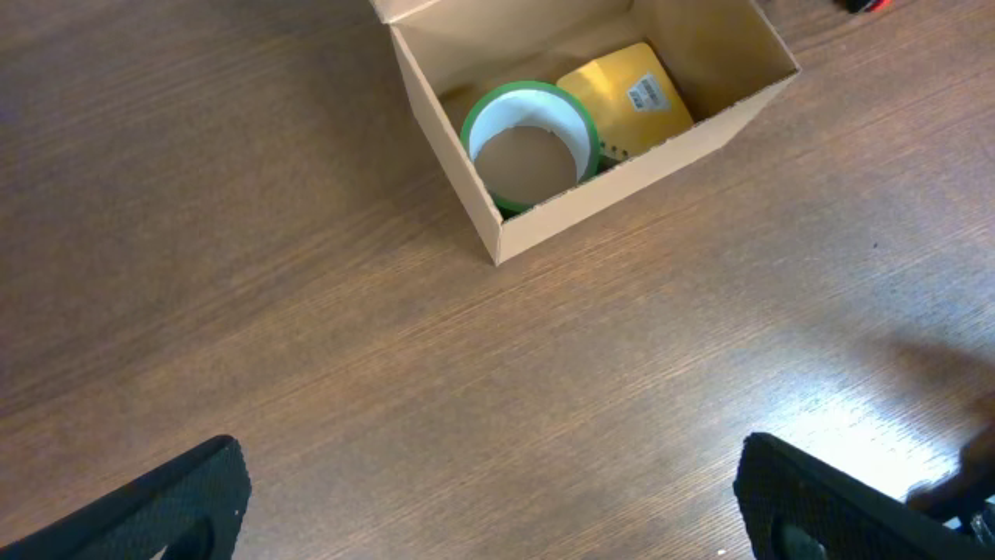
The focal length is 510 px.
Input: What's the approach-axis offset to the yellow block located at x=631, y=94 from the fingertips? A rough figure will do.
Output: Along the tool axis, the yellow block located at x=631, y=94 sits beyond the tool tip by 31 centimetres.
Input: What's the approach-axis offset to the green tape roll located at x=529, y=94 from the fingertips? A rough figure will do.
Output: Along the tool axis, the green tape roll located at x=529, y=94 sits beyond the tool tip by 28 centimetres.
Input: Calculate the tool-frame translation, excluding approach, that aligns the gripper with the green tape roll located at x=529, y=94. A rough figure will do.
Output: Aligning the claw with the green tape roll located at x=529, y=94 in the end effector's frame takes 2 centimetres to the right and 4 centimetres up.
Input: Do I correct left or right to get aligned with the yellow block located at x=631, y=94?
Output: For alignment with the yellow block located at x=631, y=94, the direction of travel is right.
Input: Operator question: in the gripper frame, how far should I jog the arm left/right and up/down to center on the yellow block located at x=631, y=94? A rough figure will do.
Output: The alignment correction needed for the yellow block located at x=631, y=94 in the gripper frame is 10 centimetres to the right and 3 centimetres up.
